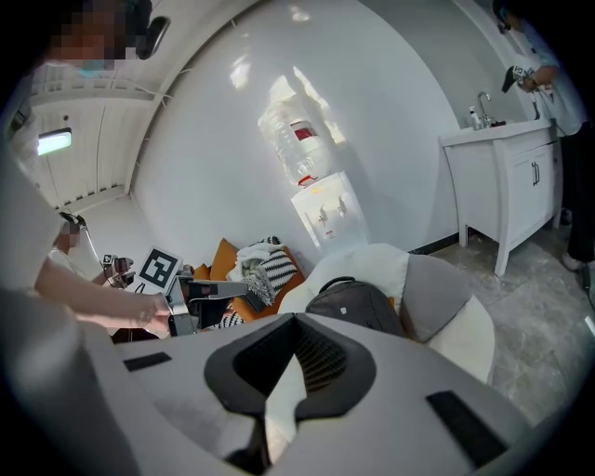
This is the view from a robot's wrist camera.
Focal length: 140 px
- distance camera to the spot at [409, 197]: 78.7 cm
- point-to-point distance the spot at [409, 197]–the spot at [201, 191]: 177.9 cm
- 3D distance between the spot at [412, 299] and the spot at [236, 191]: 133.4 cm
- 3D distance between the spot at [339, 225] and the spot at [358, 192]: 34.9 cm
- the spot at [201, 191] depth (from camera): 119.5 cm
